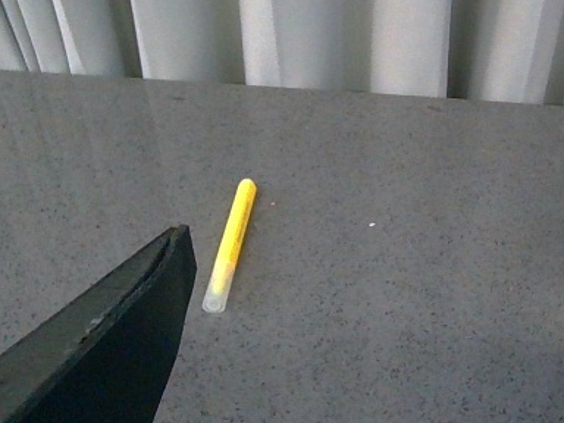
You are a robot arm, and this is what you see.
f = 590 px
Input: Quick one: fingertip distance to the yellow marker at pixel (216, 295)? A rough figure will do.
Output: About 34 centimetres straight-line.
